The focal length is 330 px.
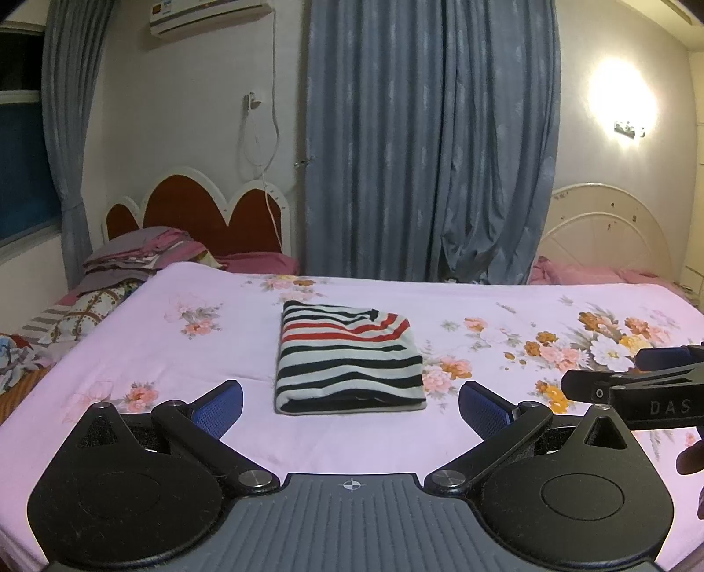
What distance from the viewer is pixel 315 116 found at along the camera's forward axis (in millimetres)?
1624

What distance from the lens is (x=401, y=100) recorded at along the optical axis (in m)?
1.560

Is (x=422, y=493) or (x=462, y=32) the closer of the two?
(x=422, y=493)

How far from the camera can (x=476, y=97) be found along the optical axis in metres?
1.507

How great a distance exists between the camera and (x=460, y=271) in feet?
6.116

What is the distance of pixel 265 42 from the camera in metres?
1.487

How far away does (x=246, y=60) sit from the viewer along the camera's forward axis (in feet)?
5.044

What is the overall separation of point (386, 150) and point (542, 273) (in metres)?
1.233

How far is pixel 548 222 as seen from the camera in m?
1.831

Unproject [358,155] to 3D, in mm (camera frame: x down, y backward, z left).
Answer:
(-829, -1704, -32)

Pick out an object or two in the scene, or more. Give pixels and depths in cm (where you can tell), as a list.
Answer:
- floral sheet (211, 343): 56.4 cm
- thin white cable (275, 103)
- striped garment (347, 360): 54.1 cm
- narrower grey-blue side curtain (66, 131)

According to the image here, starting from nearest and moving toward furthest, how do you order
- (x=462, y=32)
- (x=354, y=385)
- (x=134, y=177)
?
(x=354, y=385), (x=462, y=32), (x=134, y=177)

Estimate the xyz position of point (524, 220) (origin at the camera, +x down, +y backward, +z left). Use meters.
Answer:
(-0.505, -1.725, -1.023)

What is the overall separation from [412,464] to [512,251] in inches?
69.65

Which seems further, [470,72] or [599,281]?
[599,281]

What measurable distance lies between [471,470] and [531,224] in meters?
2.005

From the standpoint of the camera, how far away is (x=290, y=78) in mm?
1594

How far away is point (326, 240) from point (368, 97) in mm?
870
